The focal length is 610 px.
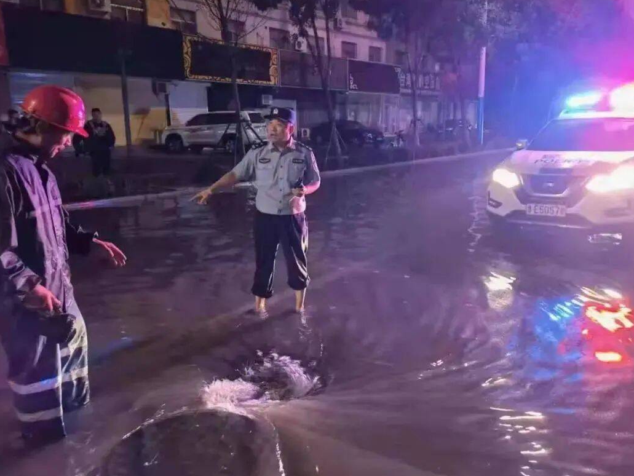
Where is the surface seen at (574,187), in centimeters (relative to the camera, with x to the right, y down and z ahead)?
(312, -61, 735)

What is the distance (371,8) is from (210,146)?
867cm

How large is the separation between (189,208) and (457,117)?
4027cm

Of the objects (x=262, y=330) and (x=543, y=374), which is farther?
(x=262, y=330)

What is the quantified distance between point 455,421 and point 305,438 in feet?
2.90

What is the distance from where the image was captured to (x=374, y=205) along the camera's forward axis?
1248cm

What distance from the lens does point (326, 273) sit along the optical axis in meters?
7.03

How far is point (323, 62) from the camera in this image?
1198 inches

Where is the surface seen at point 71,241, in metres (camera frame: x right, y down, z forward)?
(-1.40, 0.02, 3.47)

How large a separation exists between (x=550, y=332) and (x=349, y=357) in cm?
173

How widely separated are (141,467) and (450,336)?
2.74 metres

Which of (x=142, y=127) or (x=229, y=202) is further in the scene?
(x=142, y=127)

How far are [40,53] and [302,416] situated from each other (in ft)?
64.6

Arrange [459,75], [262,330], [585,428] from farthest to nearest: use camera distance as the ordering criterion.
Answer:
1. [459,75]
2. [262,330]
3. [585,428]

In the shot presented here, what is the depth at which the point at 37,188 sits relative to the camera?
2.91 metres

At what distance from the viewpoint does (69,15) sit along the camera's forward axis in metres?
20.3

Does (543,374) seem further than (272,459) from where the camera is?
Yes

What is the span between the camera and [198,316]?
5.50m

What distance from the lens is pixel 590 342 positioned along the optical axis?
15.6 feet

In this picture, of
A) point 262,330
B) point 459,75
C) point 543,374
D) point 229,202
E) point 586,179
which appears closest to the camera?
point 543,374

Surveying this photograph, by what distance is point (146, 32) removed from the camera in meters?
22.7

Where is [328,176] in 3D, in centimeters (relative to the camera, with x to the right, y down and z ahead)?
(35, -194, 1912)

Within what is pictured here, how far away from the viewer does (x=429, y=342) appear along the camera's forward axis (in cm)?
485
